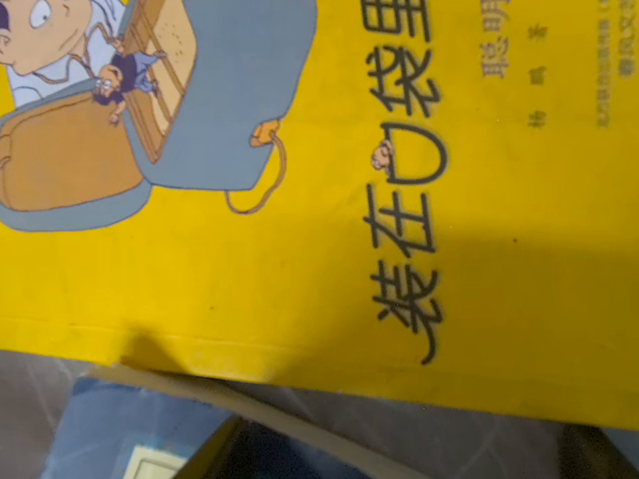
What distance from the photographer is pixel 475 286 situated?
3.46 inches

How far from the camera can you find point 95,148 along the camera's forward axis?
0.126m

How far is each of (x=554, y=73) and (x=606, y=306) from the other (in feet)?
0.144

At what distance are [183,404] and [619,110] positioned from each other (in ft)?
0.390

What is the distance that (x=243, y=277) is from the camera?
0.358 feet

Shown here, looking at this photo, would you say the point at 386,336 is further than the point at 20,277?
No

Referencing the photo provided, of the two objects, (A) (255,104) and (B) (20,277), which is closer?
(A) (255,104)

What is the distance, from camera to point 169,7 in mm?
117

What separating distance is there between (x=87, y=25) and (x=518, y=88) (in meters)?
0.113

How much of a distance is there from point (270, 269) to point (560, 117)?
7.0 cm

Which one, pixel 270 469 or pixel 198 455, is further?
pixel 270 469

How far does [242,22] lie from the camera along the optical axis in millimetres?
108

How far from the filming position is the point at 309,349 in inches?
4.05

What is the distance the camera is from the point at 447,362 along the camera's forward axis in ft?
0.298

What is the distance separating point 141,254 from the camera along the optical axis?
0.395 ft

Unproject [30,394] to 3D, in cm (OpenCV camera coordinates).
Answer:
(-8.1, 4.0, 15.3)

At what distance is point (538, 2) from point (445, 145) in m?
0.033

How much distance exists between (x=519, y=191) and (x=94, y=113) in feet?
0.355

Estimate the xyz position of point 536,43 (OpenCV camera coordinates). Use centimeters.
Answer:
(4.4, -3.7, 8.0)

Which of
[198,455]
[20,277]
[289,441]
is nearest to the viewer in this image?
[198,455]

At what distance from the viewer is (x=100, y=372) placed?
13.4 cm

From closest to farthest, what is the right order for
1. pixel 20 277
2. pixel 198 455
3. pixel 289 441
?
1. pixel 198 455
2. pixel 289 441
3. pixel 20 277

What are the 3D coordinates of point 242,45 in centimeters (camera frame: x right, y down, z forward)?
(-1.8, -4.4, 10.8)
